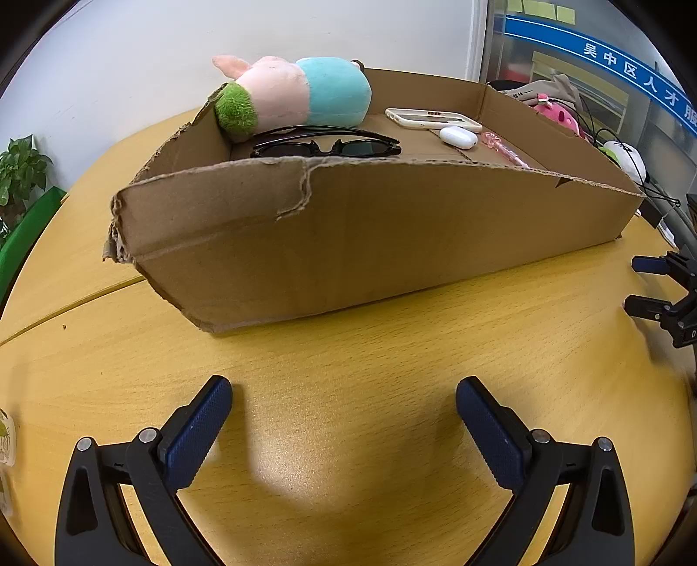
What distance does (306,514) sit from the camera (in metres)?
0.085

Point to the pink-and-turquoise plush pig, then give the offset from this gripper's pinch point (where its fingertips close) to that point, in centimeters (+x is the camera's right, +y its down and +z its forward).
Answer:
[296,94], offset (-5.1, -25.7, 9.4)

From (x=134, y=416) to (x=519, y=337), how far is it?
8.84 inches

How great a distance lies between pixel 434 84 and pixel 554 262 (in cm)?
36.9

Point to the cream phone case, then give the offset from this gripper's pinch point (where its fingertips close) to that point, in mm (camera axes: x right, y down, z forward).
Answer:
(431, 119), offset (134, -312, 197)

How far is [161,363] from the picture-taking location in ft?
0.404

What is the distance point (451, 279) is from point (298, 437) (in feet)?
0.385

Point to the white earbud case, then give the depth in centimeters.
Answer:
[458, 136], 25.9 centimeters

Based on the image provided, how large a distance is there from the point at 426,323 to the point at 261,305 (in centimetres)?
8.5

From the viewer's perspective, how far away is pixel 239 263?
8.7cm

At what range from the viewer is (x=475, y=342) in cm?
13.2

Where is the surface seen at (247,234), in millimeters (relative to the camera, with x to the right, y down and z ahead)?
(-29, -20, 76)

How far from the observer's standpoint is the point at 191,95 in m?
0.547

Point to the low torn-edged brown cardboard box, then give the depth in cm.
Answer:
(349, 235), 8.9 cm

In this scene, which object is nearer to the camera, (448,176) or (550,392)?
(448,176)

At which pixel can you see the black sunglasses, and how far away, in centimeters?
(363, 149), 23.5 centimeters

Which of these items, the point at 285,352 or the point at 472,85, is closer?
the point at 285,352

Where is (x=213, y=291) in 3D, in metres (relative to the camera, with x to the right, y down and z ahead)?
(-0.051, -0.003, 0.096)

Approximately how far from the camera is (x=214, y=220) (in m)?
0.067

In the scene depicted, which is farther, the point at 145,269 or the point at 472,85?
the point at 472,85

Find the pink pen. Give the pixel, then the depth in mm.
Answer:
(505, 150), 270 mm

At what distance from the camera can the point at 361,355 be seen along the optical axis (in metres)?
0.130

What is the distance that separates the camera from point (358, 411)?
113 mm
